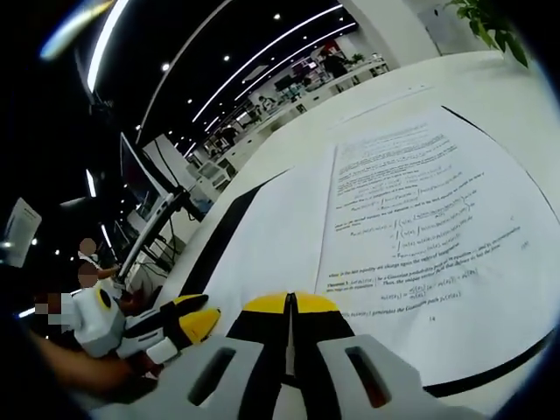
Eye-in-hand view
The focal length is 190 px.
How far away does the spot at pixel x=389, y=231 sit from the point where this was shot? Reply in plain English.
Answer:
The range from the camera to the spot at pixel x=389, y=231 is 0.112 m.
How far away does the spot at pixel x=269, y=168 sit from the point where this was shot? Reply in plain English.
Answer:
The range from the camera to the spot at pixel x=269, y=168 is 0.464 m.
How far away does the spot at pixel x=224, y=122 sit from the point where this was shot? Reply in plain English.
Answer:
The range from the camera to the spot at pixel x=224, y=122 is 5.255 m.
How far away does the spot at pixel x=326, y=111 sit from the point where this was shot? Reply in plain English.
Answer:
The range from the camera to the spot at pixel x=326, y=111 is 0.589 m.
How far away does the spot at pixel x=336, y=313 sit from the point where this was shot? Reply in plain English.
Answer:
The range from the camera to the spot at pixel x=336, y=313 is 0.081 m.
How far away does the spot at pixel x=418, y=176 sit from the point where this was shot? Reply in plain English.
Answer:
The range from the camera to the spot at pixel x=418, y=176 is 0.124 m.
